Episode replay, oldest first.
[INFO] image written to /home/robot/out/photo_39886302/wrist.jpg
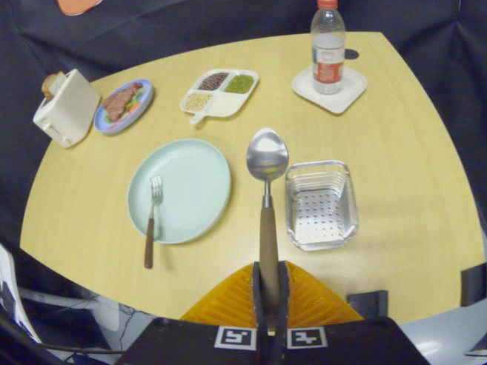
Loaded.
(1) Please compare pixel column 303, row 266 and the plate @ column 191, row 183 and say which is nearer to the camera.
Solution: pixel column 303, row 266
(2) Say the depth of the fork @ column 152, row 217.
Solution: roughly 38.0 cm
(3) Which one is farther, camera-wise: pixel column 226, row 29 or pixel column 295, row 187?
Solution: pixel column 226, row 29
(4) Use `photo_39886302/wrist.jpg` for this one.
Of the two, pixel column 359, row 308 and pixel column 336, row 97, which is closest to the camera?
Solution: pixel column 359, row 308
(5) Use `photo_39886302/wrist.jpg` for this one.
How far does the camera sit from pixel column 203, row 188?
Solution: roughly 39.9 cm
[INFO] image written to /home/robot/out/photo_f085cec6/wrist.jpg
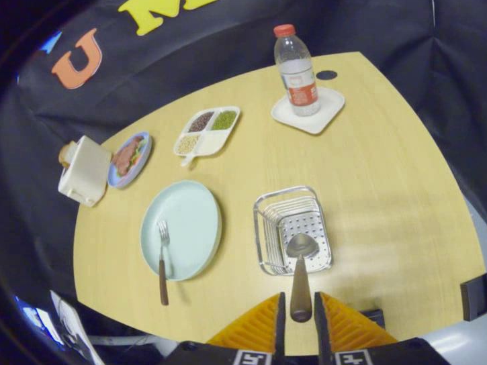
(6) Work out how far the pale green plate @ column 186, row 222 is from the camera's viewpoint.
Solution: roughly 40.9 cm
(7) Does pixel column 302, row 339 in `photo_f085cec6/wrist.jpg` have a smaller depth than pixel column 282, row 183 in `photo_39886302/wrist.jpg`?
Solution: yep
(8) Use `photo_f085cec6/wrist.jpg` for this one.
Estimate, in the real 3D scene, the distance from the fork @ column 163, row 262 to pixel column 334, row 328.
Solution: roughly 35.5 cm
